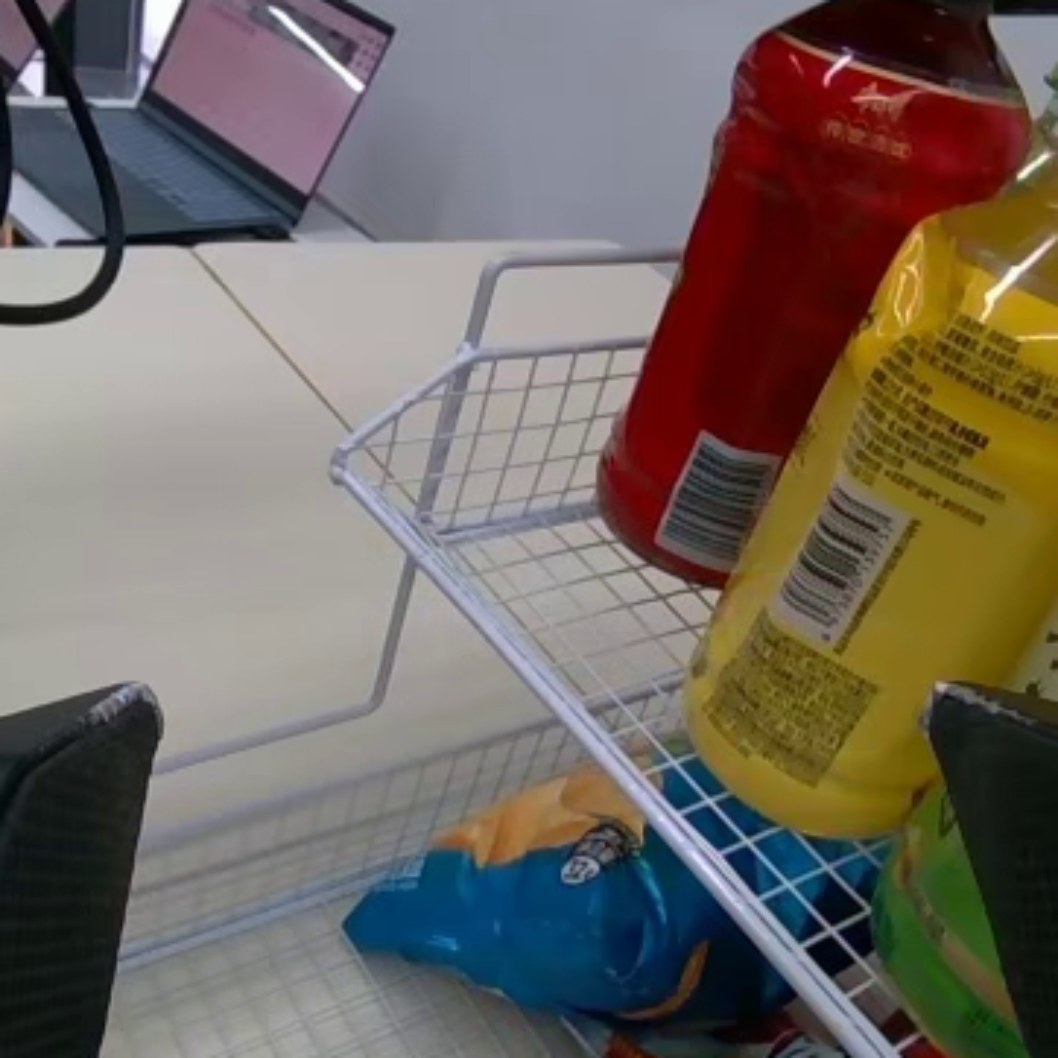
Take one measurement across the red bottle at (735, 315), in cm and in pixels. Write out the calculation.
Actual size ~ 13.2 cm
Edge pixels: (600, 508), (952, 9)
Size in pixels = sqrt((952 - 600)**2 + (508 - 9)**2) = 611 px
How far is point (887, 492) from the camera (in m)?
0.208
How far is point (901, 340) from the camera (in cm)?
20.1
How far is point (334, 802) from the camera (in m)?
0.406
